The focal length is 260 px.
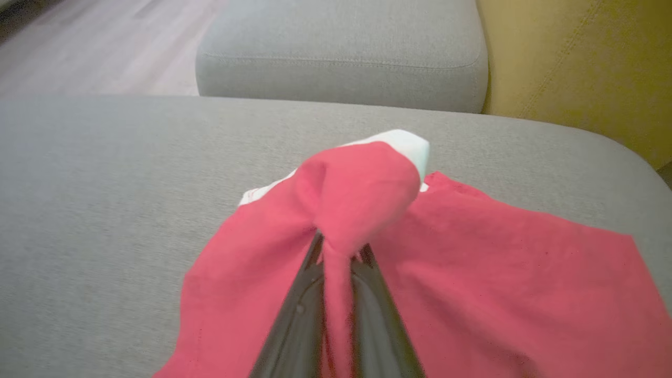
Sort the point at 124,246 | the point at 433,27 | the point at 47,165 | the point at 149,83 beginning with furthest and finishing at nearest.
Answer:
the point at 149,83 → the point at 433,27 → the point at 47,165 → the point at 124,246

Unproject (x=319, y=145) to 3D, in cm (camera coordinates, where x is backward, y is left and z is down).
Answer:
(-27.8, 1.8, -7.0)

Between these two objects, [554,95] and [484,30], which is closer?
[554,95]

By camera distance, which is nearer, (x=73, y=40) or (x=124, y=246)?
(x=124, y=246)

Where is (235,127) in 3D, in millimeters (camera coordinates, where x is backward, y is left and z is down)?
(-301, 118, -97)

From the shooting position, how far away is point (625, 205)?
0.250m

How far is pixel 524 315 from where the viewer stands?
0.532ft

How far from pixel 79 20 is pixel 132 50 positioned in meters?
0.664

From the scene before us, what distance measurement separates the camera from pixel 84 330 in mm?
187

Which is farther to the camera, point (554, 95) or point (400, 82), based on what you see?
point (400, 82)

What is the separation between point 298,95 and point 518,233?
418 millimetres

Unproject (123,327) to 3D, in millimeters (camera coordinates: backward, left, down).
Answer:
(-187, 159, 88)

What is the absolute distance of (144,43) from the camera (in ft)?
3.799

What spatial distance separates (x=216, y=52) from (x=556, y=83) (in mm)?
550

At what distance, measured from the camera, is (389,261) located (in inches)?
7.05

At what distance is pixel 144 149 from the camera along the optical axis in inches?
11.11

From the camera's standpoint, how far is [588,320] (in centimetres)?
15.9

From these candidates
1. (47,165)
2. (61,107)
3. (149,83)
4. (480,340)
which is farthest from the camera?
(149,83)

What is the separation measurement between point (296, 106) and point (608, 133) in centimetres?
44.8

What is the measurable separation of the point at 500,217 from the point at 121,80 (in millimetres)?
1399

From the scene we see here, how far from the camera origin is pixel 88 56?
1.135m

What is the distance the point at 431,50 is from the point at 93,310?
0.543 m

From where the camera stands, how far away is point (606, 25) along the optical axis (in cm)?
26.9
